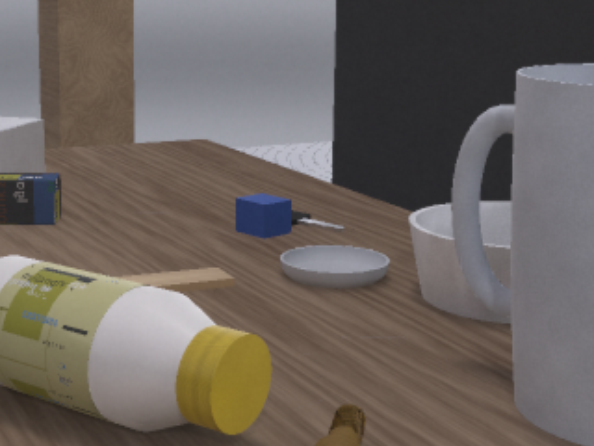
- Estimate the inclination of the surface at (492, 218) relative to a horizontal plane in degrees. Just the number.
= 79
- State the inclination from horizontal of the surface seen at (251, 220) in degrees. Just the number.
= 90
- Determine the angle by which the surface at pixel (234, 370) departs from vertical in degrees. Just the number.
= 0
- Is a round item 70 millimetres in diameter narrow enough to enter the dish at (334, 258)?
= no
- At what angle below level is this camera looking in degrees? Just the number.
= 13
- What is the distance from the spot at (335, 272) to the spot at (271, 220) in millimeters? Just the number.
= 103
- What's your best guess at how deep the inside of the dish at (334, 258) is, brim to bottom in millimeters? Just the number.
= 6
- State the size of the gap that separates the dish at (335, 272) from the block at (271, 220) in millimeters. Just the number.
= 54
